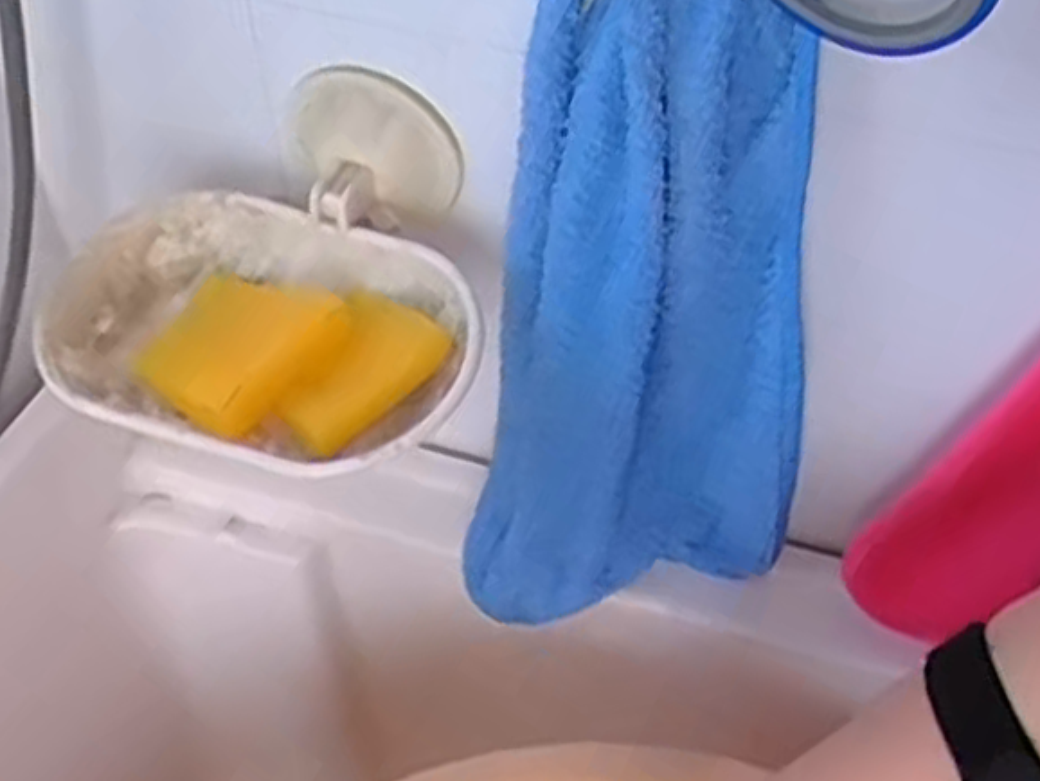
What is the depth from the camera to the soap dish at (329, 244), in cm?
38.4
